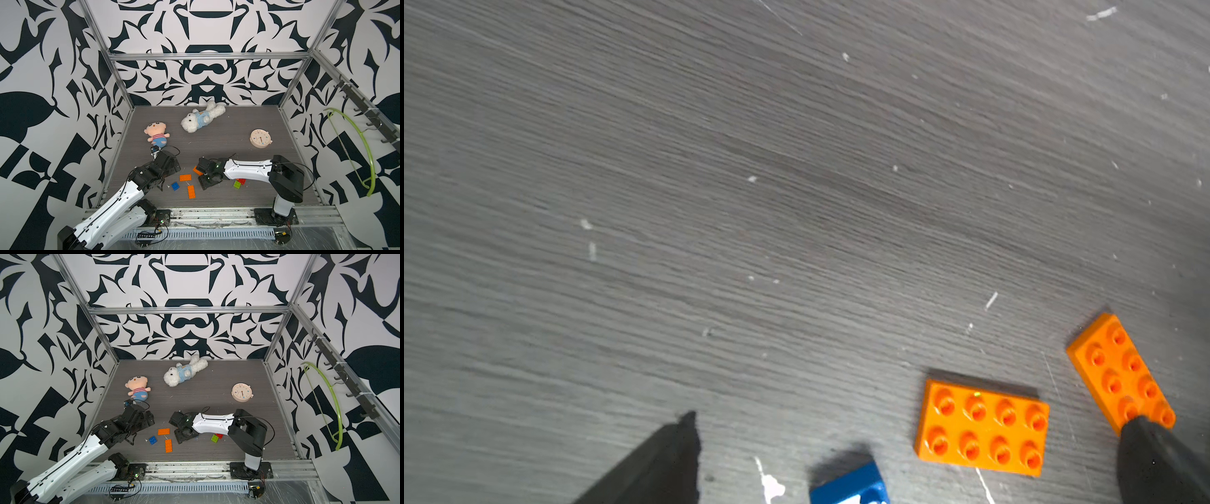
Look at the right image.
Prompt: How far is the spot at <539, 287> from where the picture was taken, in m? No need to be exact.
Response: Around 0.21 m.

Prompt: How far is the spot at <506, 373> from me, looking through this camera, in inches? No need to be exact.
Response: Around 8 in.

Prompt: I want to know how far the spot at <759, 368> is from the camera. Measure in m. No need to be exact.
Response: Around 0.22 m.

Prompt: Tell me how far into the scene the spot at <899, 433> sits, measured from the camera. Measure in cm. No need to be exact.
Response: Around 22 cm.

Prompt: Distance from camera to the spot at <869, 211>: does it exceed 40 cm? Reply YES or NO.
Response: NO.

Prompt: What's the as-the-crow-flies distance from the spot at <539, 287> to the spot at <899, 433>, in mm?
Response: Around 163 mm.

